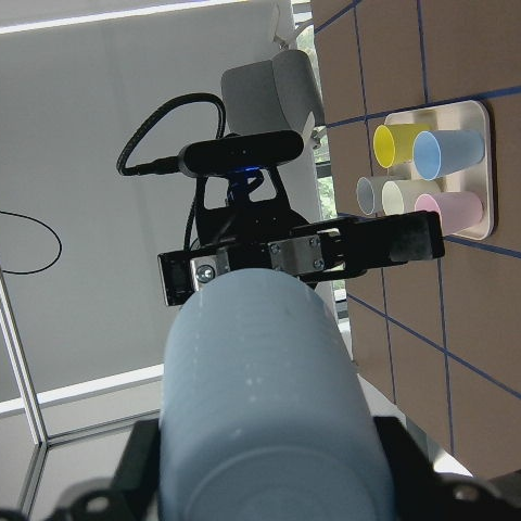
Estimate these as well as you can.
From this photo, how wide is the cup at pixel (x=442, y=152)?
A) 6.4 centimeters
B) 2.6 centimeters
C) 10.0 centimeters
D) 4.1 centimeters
A) 6.4 centimeters
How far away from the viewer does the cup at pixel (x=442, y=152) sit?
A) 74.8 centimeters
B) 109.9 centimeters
A) 74.8 centimeters
